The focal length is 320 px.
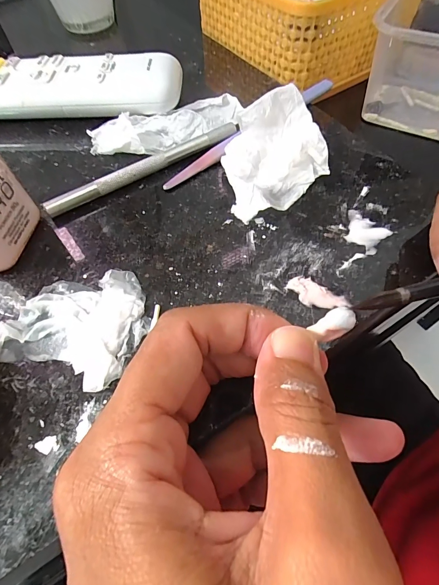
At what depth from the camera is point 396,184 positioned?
16.7 centimetres

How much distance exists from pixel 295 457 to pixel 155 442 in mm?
31

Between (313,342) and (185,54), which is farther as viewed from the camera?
(185,54)

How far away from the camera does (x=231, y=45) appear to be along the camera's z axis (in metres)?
0.253

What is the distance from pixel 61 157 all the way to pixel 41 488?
0.173m

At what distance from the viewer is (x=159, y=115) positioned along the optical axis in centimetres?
20.1

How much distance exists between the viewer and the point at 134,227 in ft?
0.520

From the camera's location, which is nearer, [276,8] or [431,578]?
[276,8]

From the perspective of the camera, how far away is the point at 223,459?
105 millimetres

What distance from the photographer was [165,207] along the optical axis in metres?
0.165

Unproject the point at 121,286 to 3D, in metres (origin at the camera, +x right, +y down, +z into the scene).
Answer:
(-0.043, -0.003, 0.139)

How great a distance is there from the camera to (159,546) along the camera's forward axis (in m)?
0.058

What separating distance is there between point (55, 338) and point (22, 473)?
0.047 m

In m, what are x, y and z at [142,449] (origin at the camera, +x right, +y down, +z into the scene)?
(-0.017, 0.034, 0.070)

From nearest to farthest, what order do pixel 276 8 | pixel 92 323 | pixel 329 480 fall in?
1. pixel 329 480
2. pixel 92 323
3. pixel 276 8

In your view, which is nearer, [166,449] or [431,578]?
[166,449]

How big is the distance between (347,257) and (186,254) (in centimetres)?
7.4

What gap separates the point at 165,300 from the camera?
5.38 inches

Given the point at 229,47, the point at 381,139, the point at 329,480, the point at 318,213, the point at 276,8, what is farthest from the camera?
the point at 229,47

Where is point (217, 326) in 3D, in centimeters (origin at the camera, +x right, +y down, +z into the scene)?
(-0.1, 1.0, 9.3)

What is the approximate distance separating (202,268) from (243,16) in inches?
8.12

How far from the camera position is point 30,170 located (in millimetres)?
185
